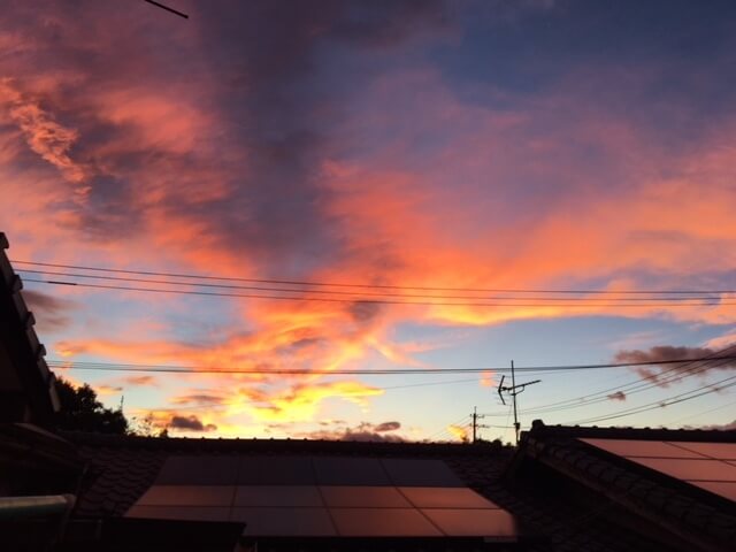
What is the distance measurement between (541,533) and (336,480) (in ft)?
14.3

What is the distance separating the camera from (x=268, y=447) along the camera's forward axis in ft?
47.6

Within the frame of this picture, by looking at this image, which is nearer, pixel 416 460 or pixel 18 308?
pixel 18 308

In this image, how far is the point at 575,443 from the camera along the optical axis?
1239 cm

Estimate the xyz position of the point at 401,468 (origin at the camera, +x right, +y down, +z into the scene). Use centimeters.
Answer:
(80, 455, 1389)

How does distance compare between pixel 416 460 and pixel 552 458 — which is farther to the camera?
pixel 416 460

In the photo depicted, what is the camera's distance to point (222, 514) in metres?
9.84

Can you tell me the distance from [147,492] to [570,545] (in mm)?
7837

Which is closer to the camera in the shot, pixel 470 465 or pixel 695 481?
pixel 695 481

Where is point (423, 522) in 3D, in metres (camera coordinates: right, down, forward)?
(0.97, 4.29, 10.23)

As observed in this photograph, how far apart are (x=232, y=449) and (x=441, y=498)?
5.31 metres

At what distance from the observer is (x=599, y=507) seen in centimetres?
1124

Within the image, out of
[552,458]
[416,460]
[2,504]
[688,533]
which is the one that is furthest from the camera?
[416,460]

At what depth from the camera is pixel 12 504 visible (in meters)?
2.03

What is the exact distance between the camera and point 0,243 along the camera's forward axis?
8.44 meters

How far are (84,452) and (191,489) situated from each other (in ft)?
11.2

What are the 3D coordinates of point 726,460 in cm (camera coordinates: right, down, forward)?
(721, 371, 1183)

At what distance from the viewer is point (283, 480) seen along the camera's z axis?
12.4 m

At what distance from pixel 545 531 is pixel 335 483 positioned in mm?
4307

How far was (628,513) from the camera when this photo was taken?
10.7m

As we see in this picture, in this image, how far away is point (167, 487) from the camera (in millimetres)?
11586

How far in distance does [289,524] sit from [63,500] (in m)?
7.83

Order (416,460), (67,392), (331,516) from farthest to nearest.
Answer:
(67,392), (416,460), (331,516)
